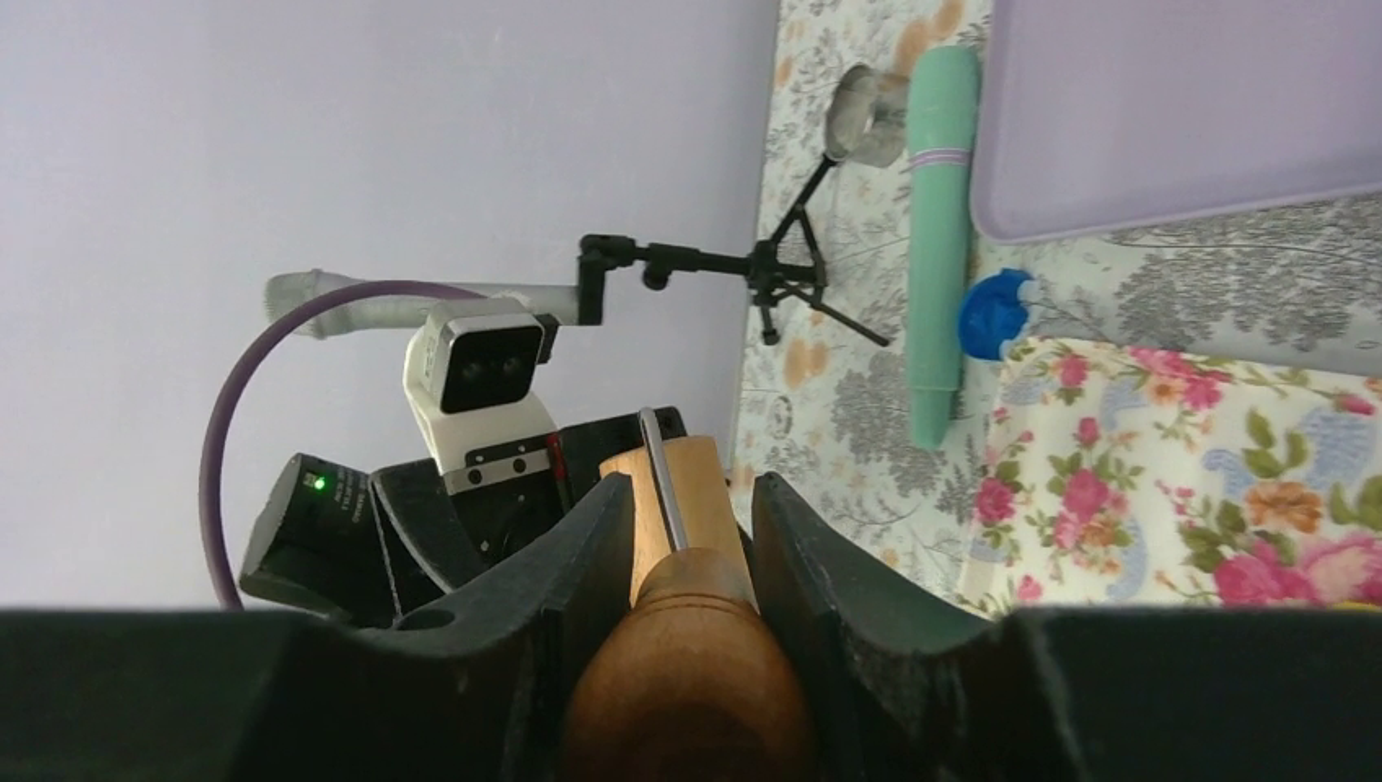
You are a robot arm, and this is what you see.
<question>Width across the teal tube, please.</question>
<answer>3.3 centimetres</answer>
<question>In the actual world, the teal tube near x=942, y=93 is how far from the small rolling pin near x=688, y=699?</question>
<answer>41.7 centimetres</answer>
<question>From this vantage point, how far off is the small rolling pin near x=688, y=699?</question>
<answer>7.8 centimetres</answer>
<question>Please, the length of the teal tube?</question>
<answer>23.4 centimetres</answer>
